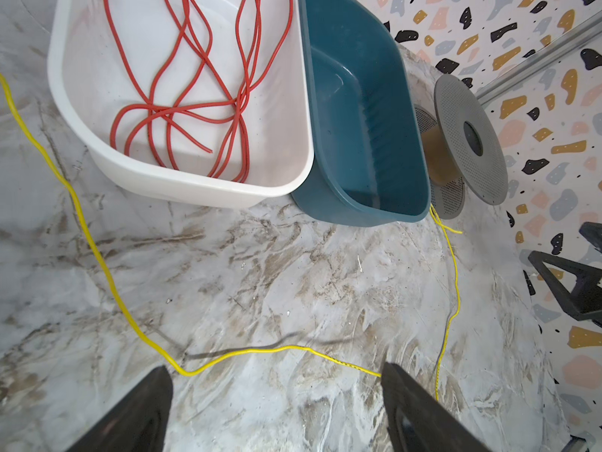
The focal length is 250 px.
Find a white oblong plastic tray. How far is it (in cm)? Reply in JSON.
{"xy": [283, 148], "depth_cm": 22.8}
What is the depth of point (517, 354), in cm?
43.8
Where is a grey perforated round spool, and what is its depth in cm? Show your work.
Location: (459, 109)
Edges: (445, 74), (497, 204)
Span in the image = √((497 − 445)² + (204 − 74)²) = 140 px
True span ≈ 19.3 cm
Depth = focal length × true span ÷ span in the image = 250 × 19.3 ÷ 140 = 34.5 cm
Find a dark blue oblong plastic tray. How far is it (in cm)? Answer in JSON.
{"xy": [366, 185], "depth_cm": 32.6}
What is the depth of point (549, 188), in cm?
55.8
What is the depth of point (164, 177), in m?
0.141
